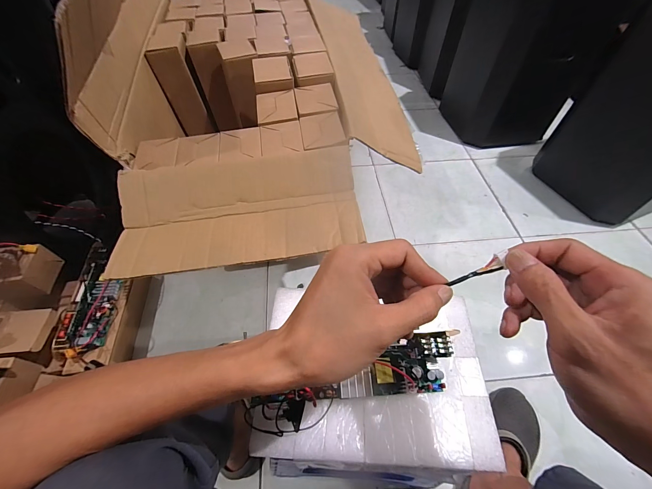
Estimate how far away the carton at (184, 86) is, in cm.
79.5
